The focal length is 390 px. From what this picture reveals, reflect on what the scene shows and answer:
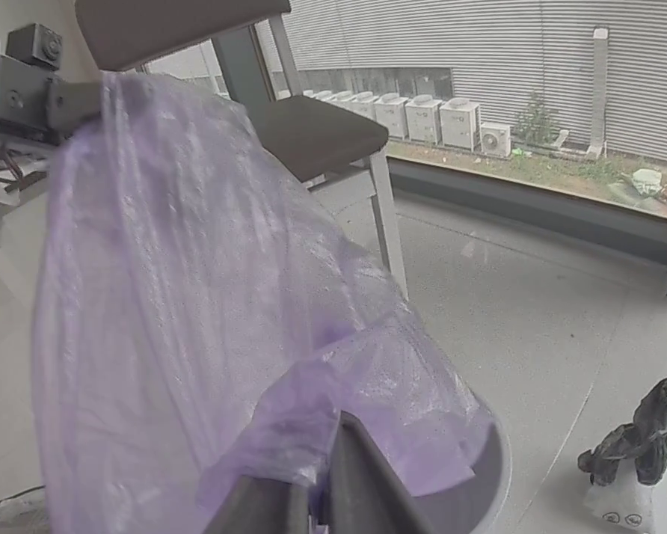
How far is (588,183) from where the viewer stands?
0.77 m

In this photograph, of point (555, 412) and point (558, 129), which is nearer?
point (555, 412)

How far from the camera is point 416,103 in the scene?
97.1 cm

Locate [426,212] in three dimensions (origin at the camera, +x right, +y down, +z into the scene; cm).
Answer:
(24.7, -14.1, 101.0)

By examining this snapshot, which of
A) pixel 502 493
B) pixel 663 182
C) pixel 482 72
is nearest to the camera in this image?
pixel 502 493

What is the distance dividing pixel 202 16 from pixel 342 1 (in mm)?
511

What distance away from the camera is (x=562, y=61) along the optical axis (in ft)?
2.15

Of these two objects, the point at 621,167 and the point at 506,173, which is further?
the point at 506,173

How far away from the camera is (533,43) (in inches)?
26.56

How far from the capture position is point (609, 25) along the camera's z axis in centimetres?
54.8

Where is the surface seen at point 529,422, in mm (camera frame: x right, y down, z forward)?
(301, 245, 558)

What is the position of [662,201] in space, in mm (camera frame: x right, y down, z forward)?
(686, -113, 664)

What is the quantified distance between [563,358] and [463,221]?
0.43 m

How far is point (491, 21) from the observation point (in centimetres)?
70.3

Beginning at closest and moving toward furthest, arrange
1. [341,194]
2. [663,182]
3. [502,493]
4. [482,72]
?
[502,493] < [341,194] < [663,182] < [482,72]

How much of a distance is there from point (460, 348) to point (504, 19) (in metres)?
0.67

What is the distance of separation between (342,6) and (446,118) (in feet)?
1.41

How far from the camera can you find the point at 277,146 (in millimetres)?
488

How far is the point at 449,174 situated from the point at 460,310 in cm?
43.8

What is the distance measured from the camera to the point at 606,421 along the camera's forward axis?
514 millimetres

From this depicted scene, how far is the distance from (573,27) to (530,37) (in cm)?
9.6

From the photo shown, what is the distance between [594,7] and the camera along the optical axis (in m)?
0.55

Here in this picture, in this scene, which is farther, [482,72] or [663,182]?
[482,72]
